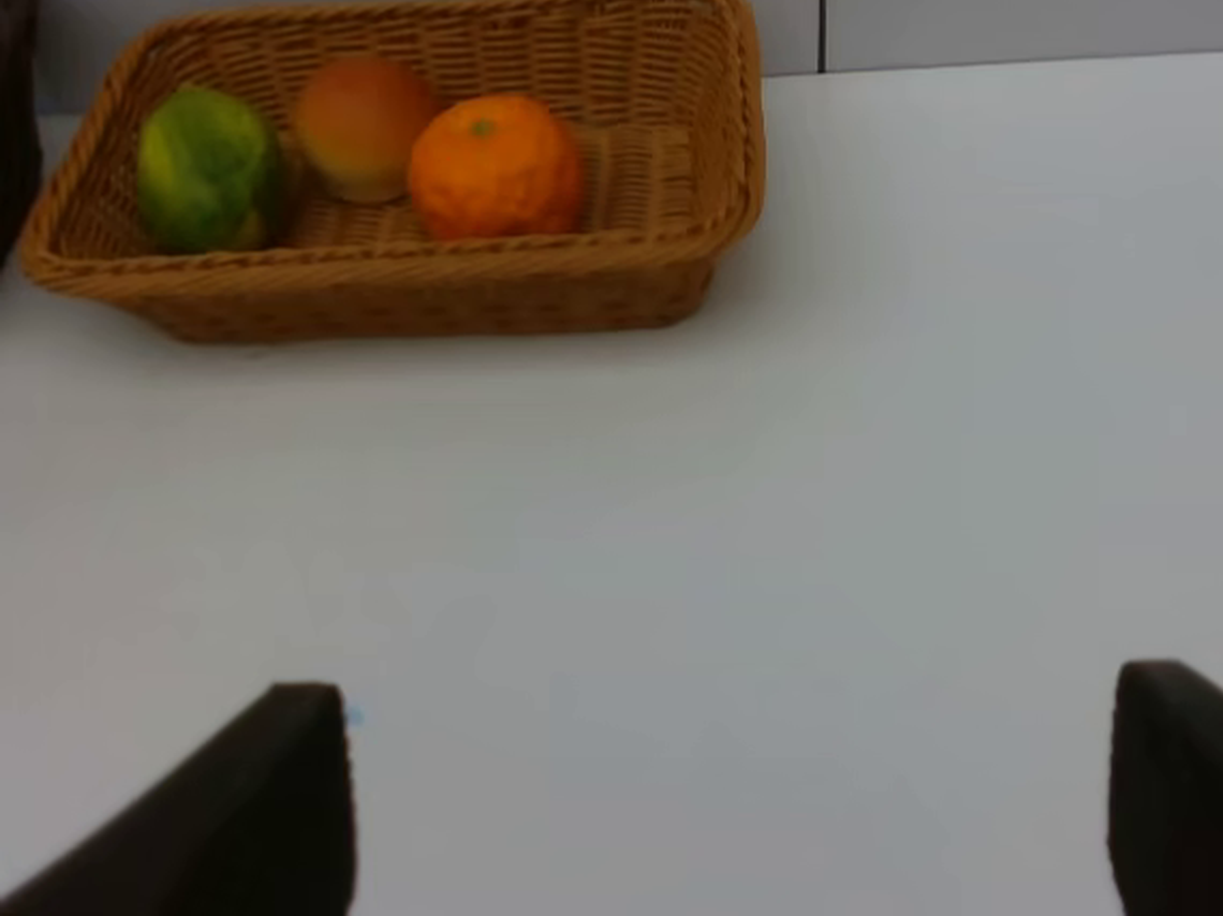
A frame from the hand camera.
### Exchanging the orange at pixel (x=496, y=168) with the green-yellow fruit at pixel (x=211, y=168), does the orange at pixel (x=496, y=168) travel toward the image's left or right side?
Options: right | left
left

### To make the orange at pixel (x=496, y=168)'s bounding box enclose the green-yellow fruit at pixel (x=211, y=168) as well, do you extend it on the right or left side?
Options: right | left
left

